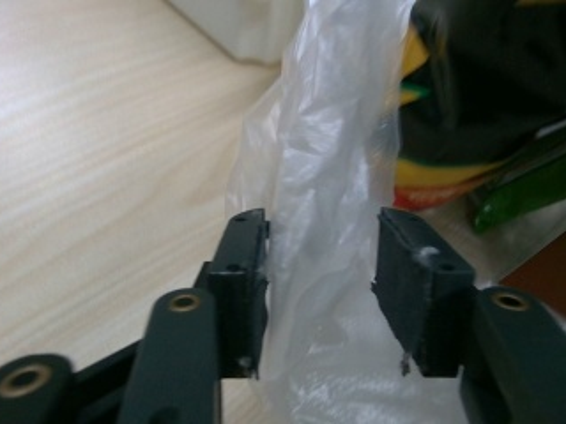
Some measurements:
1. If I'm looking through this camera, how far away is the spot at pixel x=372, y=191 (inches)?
~5.0 inches
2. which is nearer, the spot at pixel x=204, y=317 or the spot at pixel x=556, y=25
the spot at pixel x=204, y=317
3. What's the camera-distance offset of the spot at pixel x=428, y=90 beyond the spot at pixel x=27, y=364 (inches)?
~2.8 inches
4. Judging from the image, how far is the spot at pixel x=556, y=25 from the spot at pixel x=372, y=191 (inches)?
~2.6 inches
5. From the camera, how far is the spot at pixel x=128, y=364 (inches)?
~2.6 inches
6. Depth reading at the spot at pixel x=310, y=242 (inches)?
~4.4 inches
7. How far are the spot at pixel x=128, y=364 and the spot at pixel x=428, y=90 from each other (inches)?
~4.7 inches
